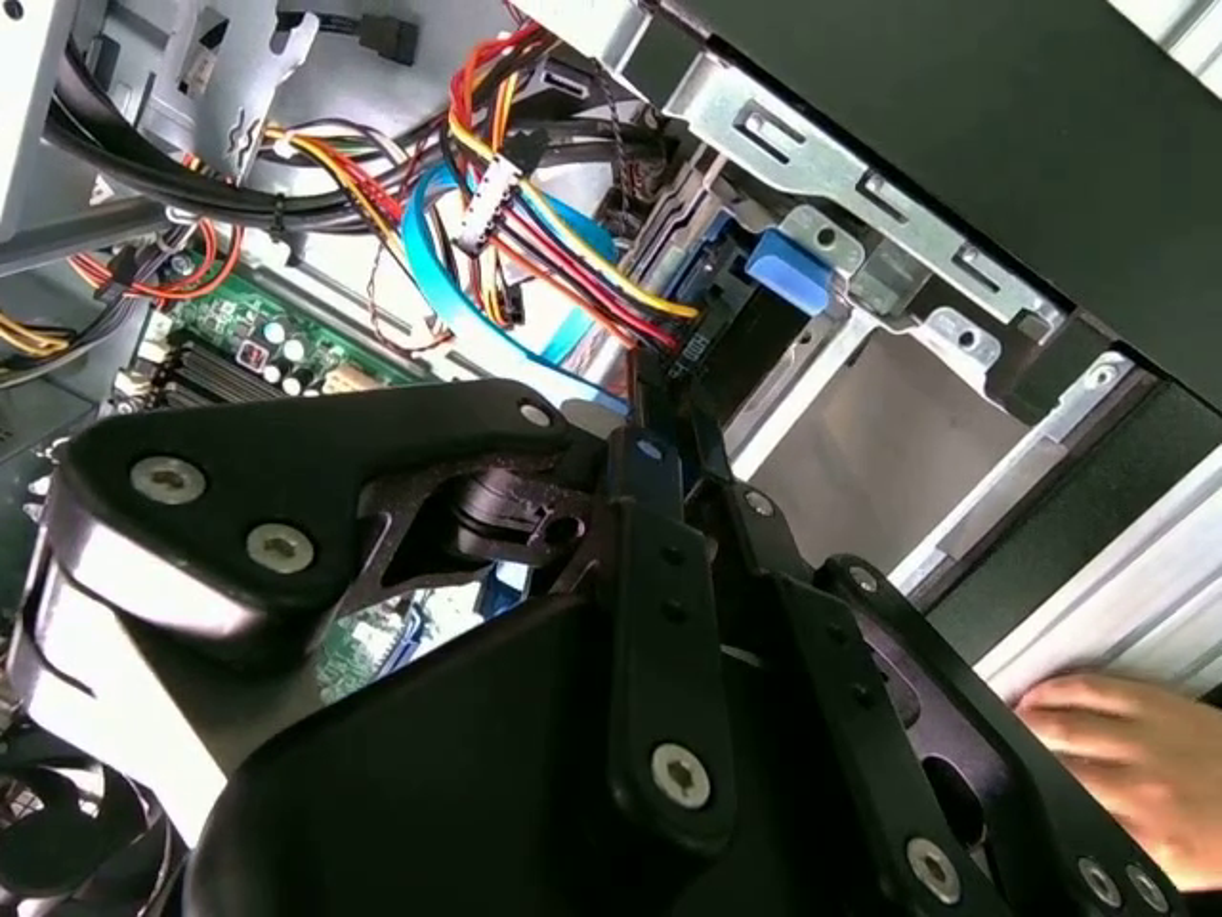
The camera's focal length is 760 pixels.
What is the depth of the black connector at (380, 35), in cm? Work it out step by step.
Real span ≈ 2.1 cm
Endpoints: (359, 29), (418, 47)
Span in pixels = √((418 - 359)² + (47 - 29)²) = 62 px
Depth = focal length × real span / span in pixels = 760 × 2.1 / 62 = 25.7 cm
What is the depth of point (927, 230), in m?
0.132
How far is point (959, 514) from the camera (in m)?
0.158
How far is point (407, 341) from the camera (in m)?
0.309
